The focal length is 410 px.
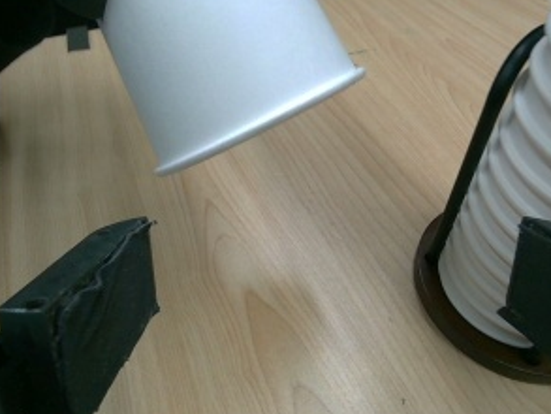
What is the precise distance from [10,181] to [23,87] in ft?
0.398

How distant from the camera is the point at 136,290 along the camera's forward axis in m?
0.080

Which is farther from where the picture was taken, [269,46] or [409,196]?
[409,196]

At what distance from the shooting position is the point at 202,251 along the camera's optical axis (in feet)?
0.792

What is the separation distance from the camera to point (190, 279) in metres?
0.229

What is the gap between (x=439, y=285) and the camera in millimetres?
209

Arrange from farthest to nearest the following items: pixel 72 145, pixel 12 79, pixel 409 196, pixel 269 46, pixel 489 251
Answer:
pixel 12 79, pixel 72 145, pixel 409 196, pixel 489 251, pixel 269 46

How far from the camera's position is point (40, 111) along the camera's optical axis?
1.099 feet

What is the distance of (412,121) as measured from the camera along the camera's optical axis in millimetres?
320

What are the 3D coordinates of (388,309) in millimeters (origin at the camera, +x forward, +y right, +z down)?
(214, 60, 54)

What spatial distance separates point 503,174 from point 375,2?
390 mm

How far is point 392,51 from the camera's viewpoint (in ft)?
1.290

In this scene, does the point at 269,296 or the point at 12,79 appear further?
the point at 12,79

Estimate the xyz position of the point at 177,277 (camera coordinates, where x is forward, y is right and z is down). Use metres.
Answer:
(0.229, -0.054, 0.039)

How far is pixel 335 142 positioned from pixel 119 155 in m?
0.158

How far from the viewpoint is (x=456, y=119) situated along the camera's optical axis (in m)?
0.322

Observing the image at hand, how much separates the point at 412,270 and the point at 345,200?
0.208 feet

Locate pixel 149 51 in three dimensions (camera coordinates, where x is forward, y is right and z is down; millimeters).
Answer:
(127, -38, -48)

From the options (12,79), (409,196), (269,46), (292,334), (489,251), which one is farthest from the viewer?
(12,79)

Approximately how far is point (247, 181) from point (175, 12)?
16.3 cm

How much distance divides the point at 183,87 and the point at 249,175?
0.517 feet

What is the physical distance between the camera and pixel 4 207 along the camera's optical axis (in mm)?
268

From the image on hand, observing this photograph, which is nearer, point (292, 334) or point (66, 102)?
point (292, 334)
